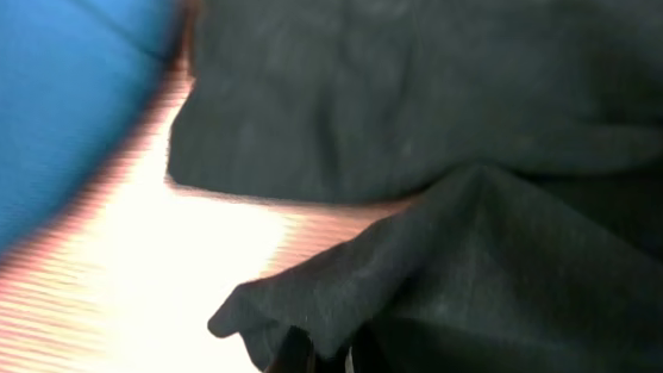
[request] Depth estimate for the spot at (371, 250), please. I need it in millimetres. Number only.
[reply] 97
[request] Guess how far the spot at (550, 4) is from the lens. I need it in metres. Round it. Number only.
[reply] 0.09
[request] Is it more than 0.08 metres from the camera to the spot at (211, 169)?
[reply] Yes
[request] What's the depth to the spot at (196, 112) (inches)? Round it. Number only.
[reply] 4
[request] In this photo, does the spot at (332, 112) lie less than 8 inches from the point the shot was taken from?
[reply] Yes
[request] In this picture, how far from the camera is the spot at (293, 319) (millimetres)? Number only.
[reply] 92
